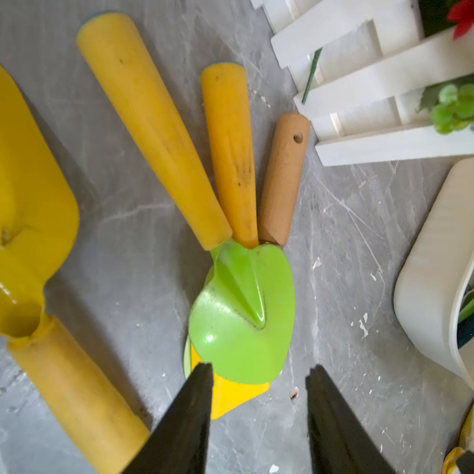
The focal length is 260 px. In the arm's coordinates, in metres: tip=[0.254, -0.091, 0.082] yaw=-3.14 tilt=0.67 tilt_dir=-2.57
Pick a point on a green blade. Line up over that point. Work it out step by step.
Green blade: at (243, 315)
Where the gripper would land: (201, 325)
Error right in the picture ≈ 0.023 m
Error up in the picture ≈ 0.001 m
Picture right, in the arm's axes = (cos(yaw), sin(yaw)) = (cos(-3.14), sin(-3.14)) = (-1.000, -0.002)
Picture up, in the arm's axes = (-sin(yaw), cos(yaw)) = (0.002, -1.000)
Move = error right × picture right + error up × picture up = 0.023 × (-1.000, -0.002) + 0.001 × (0.002, -1.000) = (-0.023, -0.001) m
New position = tip + move = (0.254, -0.091) + (-0.023, -0.001) = (0.231, -0.092) m
Distance to move = √((-0.023)² + (-0.001)²) = 0.023 m
Lined up already (within 0.02 m)? 0.023 ≥ 0.02, so no
